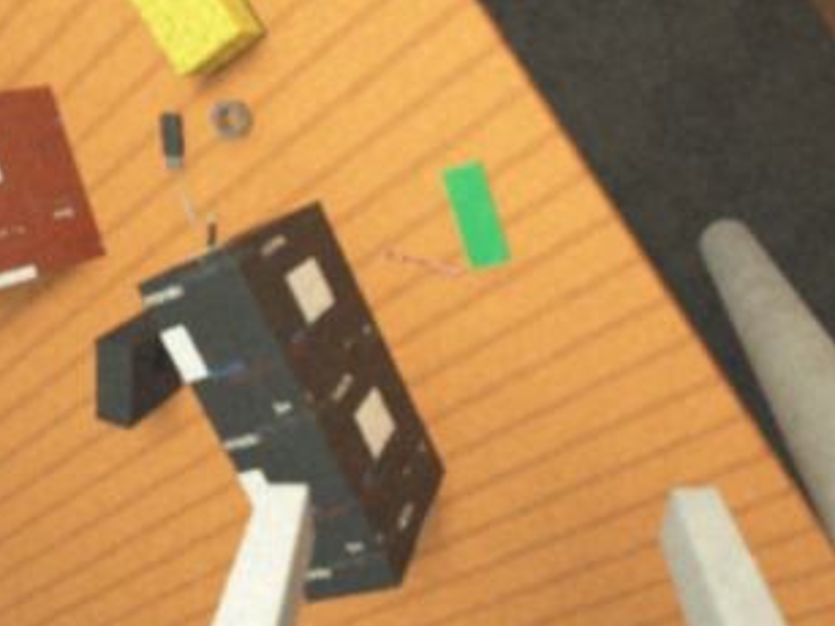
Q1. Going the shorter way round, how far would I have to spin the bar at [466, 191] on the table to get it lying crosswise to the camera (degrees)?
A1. 71

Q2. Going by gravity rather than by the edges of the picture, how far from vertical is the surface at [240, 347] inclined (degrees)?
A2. 90

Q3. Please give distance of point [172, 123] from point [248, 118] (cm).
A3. 6

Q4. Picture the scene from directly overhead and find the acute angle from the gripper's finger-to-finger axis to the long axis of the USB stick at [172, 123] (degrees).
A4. 88

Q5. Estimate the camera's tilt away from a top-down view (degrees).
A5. 28

